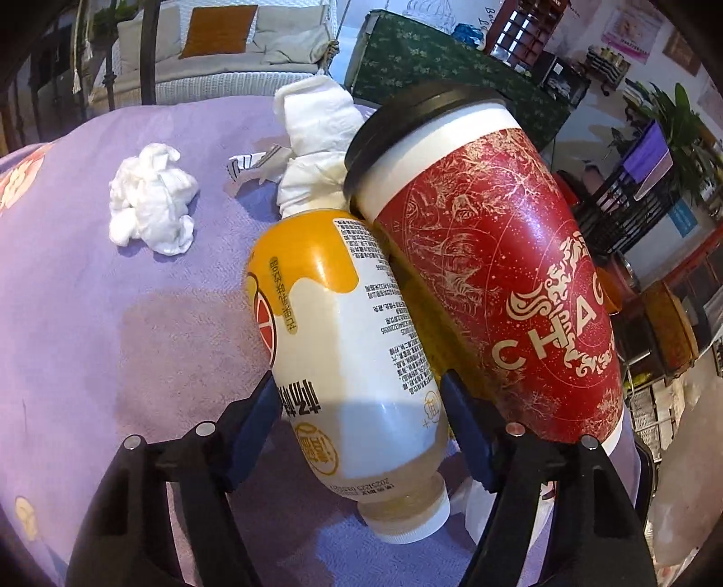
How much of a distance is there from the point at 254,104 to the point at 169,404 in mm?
244

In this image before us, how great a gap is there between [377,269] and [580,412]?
9.8 centimetres

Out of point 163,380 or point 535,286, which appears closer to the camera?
point 535,286

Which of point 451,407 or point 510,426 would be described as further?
point 451,407

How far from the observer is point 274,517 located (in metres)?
0.089

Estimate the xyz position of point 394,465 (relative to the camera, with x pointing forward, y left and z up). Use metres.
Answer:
(0.077, -0.010, -0.051)

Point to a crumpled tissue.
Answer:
(152,201)

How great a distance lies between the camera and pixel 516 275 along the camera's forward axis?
0.245 feet

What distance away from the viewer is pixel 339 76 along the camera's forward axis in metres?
1.702

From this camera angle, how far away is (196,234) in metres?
0.136

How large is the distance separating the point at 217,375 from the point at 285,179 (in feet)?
0.344

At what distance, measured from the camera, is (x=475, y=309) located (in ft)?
0.285

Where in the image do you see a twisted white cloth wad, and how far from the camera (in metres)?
(315,149), 0.129 metres

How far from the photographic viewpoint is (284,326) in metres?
0.086

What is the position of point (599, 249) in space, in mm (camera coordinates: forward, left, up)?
(1386, -1647, 384)

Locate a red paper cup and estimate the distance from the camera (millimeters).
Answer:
(492, 253), 75 millimeters

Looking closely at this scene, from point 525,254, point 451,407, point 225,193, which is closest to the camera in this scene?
point 525,254

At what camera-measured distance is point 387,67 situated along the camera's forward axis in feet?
4.574

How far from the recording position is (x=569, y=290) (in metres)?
0.071

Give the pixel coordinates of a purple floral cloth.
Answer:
(112,317)
